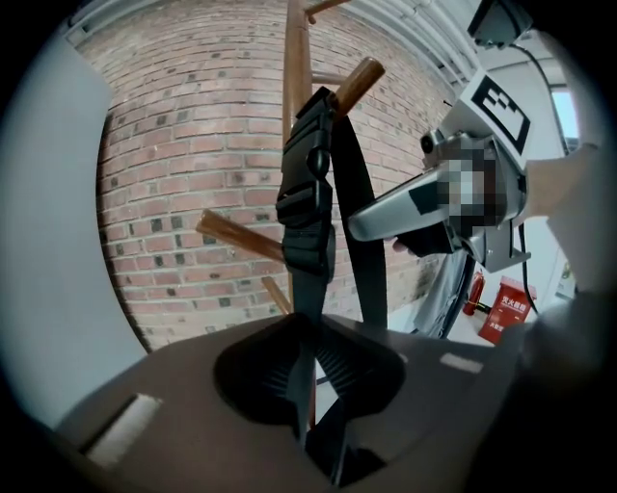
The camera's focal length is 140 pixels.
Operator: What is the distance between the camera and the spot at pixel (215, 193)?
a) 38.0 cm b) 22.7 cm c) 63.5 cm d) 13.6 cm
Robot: a
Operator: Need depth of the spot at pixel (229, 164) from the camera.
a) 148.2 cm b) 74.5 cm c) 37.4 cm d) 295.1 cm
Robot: c
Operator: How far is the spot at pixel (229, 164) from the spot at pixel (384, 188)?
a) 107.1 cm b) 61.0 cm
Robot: b
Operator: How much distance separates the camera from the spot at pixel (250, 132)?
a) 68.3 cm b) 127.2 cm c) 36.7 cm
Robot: c
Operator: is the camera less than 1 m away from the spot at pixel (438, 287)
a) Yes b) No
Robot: a
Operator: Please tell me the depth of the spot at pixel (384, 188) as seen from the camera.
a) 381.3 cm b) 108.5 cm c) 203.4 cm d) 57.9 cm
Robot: d
